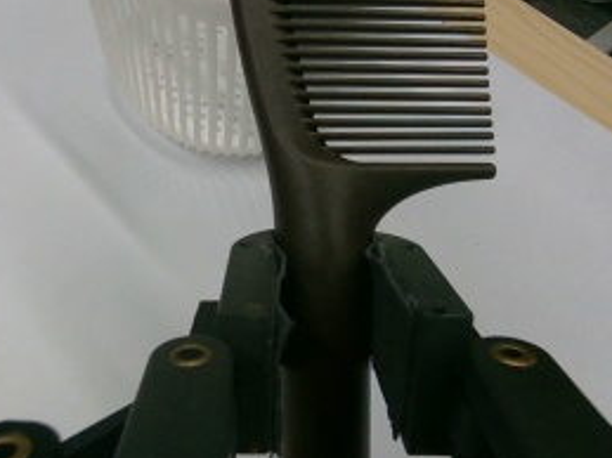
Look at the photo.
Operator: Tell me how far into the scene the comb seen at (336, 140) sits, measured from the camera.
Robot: roughly 94 mm
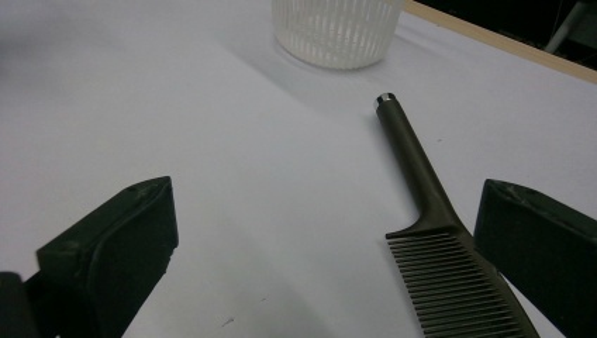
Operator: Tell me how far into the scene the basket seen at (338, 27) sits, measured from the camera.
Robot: roughly 258 mm
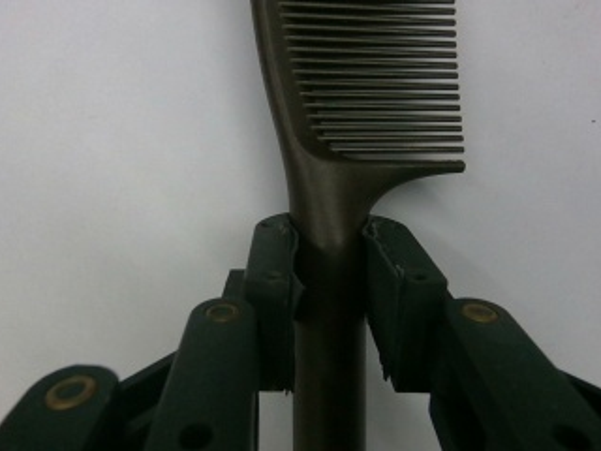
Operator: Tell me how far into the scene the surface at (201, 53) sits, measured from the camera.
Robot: roughly 116 mm
